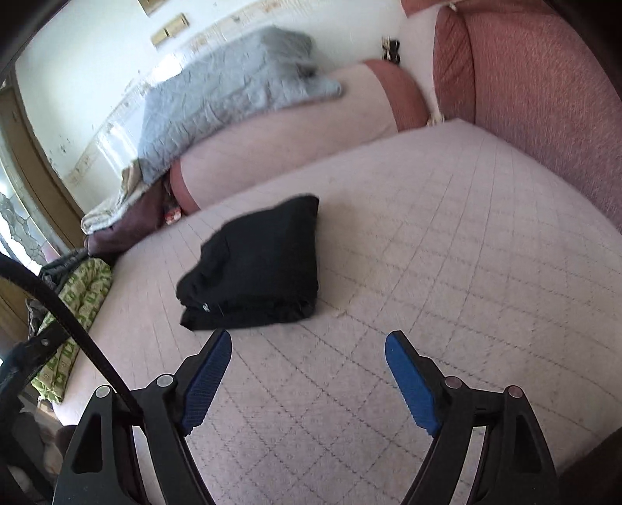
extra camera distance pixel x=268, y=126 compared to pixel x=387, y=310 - 32.6cm.
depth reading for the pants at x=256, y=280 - 22.7cm.
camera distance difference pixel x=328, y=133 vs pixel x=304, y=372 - 32.8cm.
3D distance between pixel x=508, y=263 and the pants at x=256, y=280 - 24.9cm.
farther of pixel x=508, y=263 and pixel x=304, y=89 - Pixel x=304, y=89.
